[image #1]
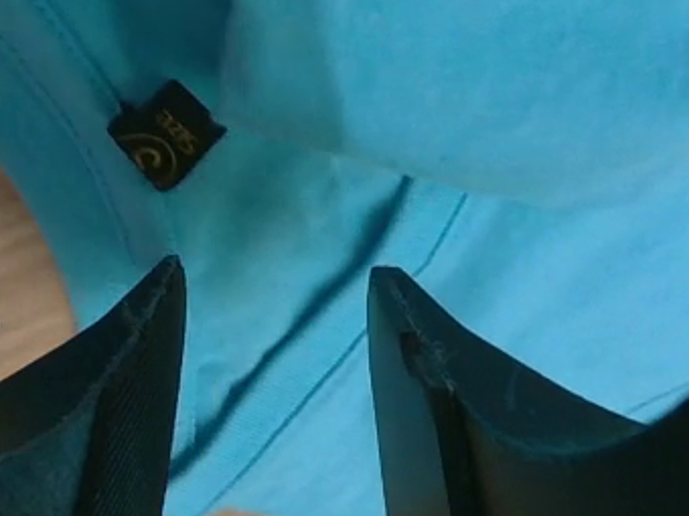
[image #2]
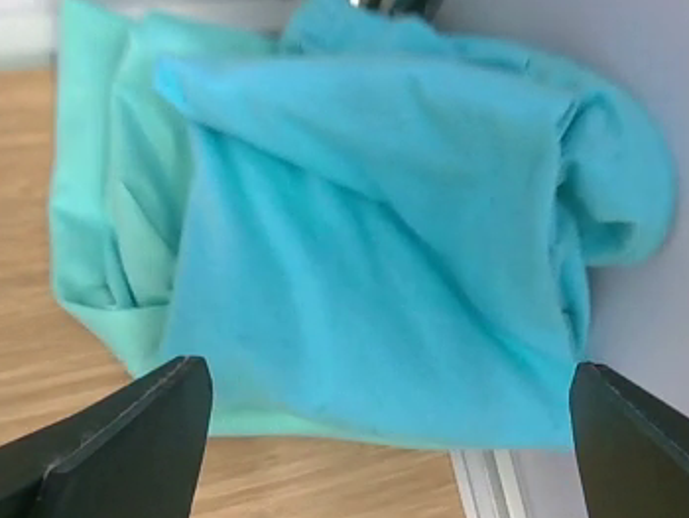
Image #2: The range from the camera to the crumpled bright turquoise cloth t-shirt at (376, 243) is 316 mm.
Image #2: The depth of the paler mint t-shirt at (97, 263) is 324 mm.
